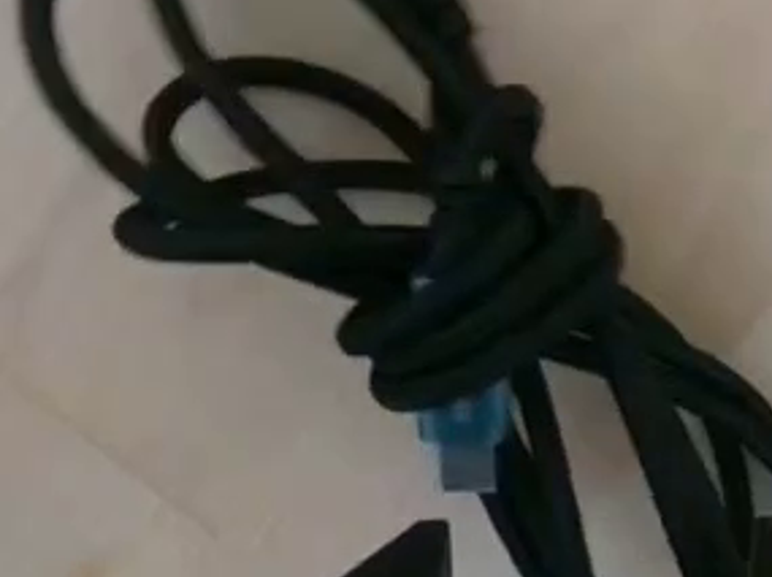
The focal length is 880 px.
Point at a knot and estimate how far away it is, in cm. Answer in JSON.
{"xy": [524, 247], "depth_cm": 9.9}
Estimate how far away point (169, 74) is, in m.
0.133
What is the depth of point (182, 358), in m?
0.143
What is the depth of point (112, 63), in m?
0.134
